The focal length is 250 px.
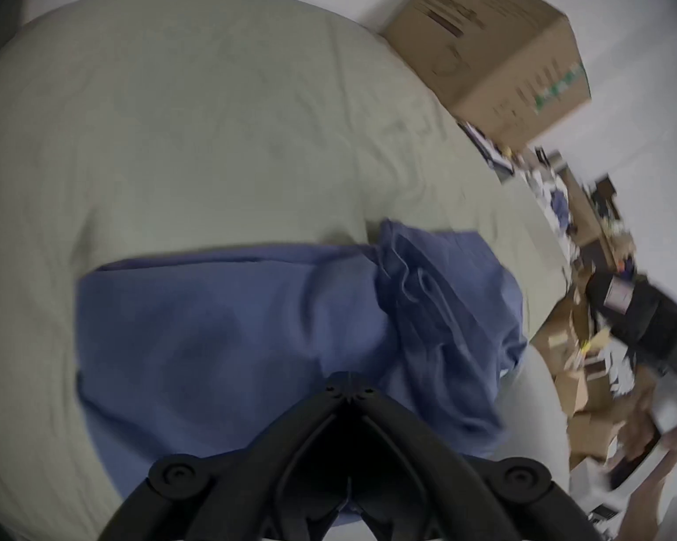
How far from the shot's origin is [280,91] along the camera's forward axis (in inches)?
9.55

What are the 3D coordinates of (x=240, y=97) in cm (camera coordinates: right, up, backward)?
(-10.6, 18.0, -21.0)

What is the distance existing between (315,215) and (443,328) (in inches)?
5.28

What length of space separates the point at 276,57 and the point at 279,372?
1.307 ft

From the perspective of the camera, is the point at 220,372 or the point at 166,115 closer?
the point at 220,372

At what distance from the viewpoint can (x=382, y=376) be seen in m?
0.169

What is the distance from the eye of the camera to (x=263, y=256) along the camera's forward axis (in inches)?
6.44

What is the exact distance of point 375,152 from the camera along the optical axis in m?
0.278

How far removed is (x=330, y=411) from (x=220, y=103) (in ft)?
0.881

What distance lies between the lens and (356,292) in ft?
0.578

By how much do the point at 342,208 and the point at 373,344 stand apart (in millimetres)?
118

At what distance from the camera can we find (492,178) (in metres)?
0.498

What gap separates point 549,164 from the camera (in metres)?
1.003

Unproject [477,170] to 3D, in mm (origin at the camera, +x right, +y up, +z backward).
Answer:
(299, 218, -458)

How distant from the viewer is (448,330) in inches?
6.68

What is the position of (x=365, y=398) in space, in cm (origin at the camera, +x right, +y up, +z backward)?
(1.0, -4.8, -8.5)

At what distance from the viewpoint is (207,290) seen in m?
0.136

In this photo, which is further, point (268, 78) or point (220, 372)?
point (268, 78)

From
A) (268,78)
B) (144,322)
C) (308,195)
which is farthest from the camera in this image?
(268,78)

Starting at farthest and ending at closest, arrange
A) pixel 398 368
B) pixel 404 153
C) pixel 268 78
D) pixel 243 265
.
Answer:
pixel 404 153 > pixel 268 78 > pixel 398 368 > pixel 243 265

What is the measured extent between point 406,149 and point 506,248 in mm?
249

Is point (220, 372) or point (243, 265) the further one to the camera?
point (243, 265)

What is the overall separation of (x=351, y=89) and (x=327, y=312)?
34.9cm
